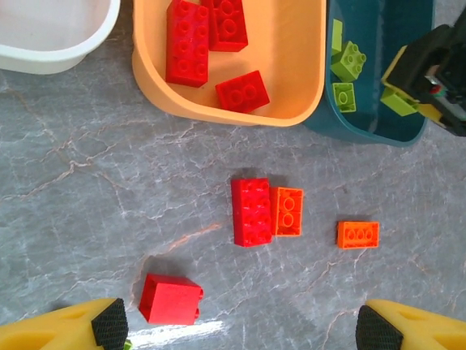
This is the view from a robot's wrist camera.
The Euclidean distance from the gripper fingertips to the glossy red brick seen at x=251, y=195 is 0.209m.
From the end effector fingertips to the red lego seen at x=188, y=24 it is 0.244m.
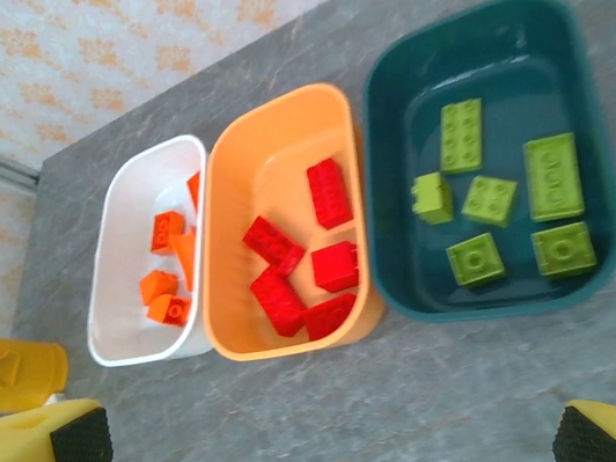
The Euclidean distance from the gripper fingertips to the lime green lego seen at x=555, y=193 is 0.303m.
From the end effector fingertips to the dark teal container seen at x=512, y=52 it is 0.385m.
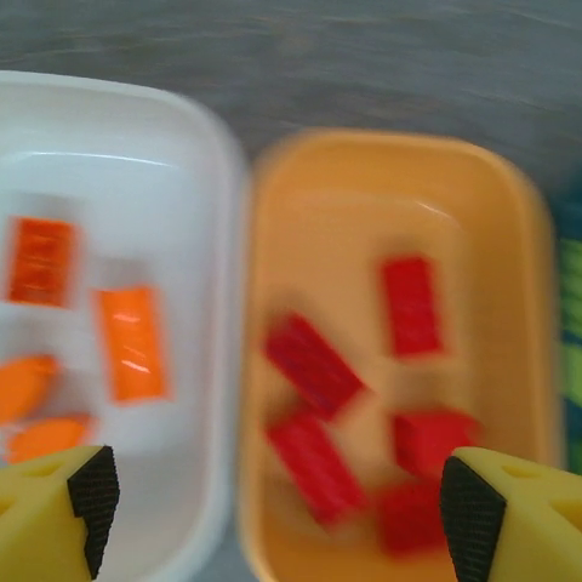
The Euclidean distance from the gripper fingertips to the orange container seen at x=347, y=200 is 0.241m.
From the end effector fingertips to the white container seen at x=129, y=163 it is 0.238m.
